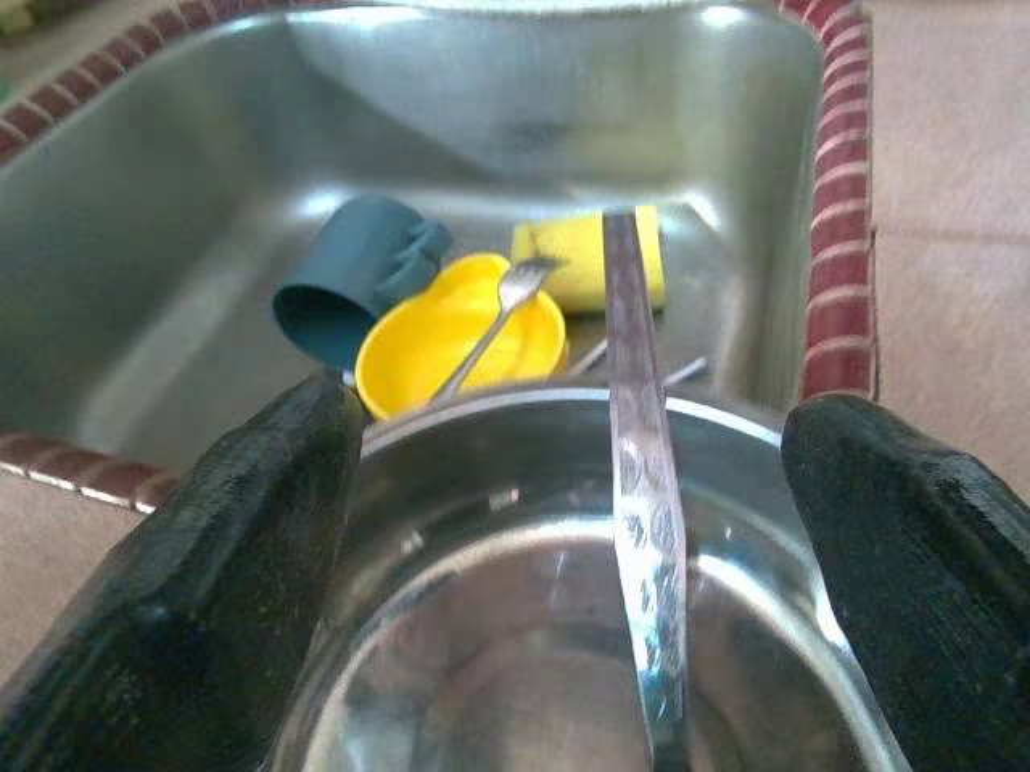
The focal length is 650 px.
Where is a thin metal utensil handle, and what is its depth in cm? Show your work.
Location: (636, 483)
Edges: (613, 494), (677, 489)
Apparent size = sqrt((677 - 613)^2 + (494 - 489)^2) = 64 px
Actual size ≈ 1.2 cm
Distance = focal length * actual size / apparent size = 650 * 1.2 / 64 = 12.2 cm
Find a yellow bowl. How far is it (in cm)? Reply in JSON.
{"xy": [459, 332], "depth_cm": 34.8}
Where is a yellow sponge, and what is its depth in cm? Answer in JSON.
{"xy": [570, 240], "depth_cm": 40.3}
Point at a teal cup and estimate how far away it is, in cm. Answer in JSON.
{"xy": [348, 290], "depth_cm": 35.0}
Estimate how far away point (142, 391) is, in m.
0.399
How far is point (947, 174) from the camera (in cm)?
20.7
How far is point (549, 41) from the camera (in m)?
0.362
